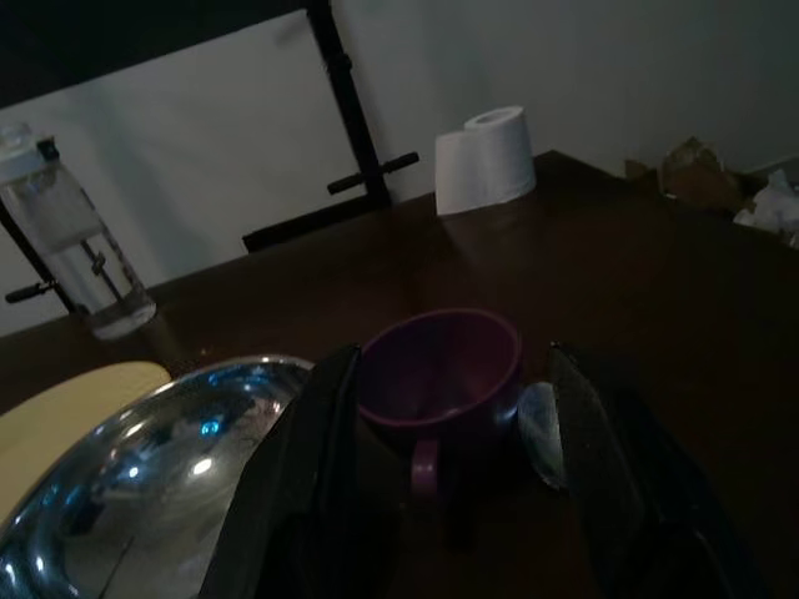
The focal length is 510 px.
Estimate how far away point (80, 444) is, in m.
0.281
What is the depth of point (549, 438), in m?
0.244
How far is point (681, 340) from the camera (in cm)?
30.8
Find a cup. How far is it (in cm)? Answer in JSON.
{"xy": [440, 373], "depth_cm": 29.6}
